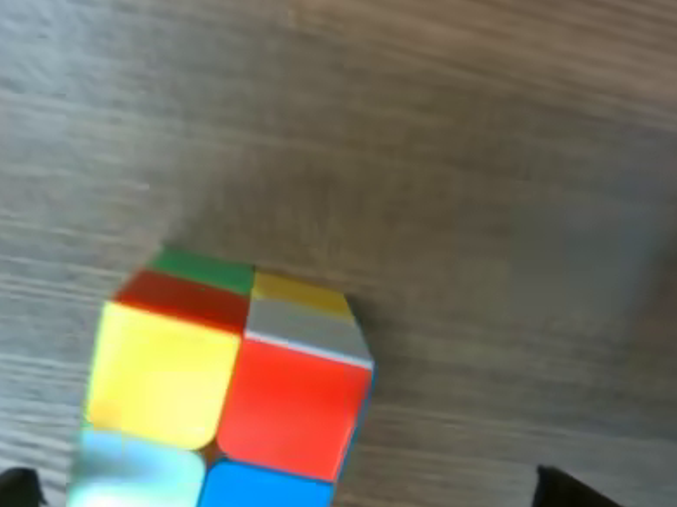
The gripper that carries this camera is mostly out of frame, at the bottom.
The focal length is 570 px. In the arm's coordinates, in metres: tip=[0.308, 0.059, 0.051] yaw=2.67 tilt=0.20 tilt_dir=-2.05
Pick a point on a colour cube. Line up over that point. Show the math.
Colour cube: at (228, 408)
Going straight down, the gripper lands at: (284, 469)
Offset right in the image: about -0.010 m
Offset up in the image: about 0.012 m
Image right, in the arm's axes = (cos(yaw), sin(yaw)) = (cos(2.67), sin(2.67)) = (-0.891, 0.454)
Image up, in the arm's axes = (-sin(yaw), cos(yaw)) = (-0.454, -0.891)
Move = offset right * image right + offset up * image up = -0.010 * (-0.891, 0.454) + 0.012 * (-0.454, -0.891) = (0.003, -0.015) m
Goal = tip + move = (0.308, 0.059) + (0.003, -0.015) = (0.311, 0.044) m
Distance to move = sqrt(0.003^2 + (-0.015)^2) = 0.015 m
Lined up already (within 0.02 m)? 0.015 < 0.02, so yes
